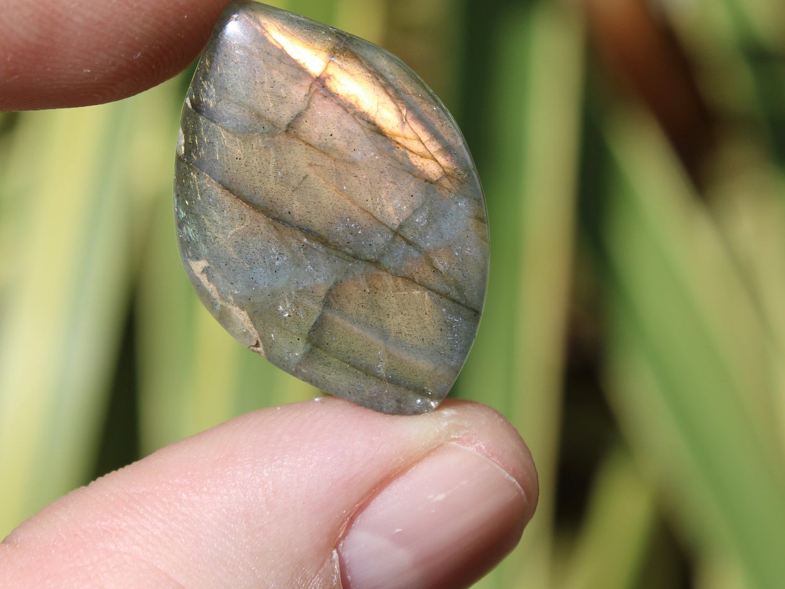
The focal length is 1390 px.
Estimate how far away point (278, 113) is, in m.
0.091
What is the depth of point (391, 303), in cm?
9.3
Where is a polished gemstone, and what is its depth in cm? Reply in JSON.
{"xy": [331, 210], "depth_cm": 9.2}
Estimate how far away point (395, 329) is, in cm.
9.3
